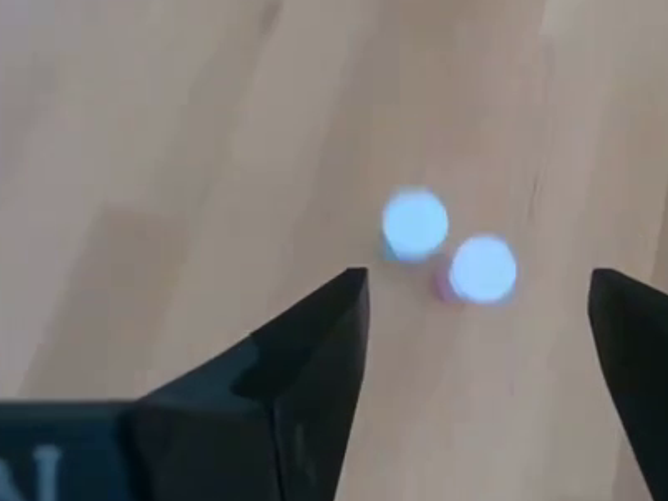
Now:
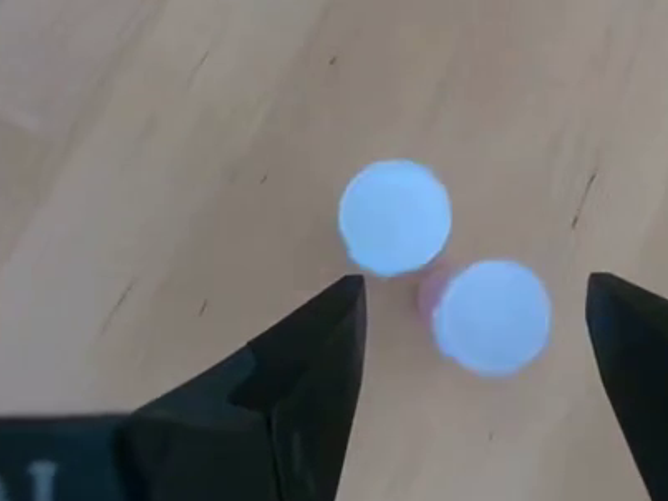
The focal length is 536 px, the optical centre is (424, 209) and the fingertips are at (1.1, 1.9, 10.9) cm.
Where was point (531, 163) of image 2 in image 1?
[493, 178]
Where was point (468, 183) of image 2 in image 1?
[456, 195]
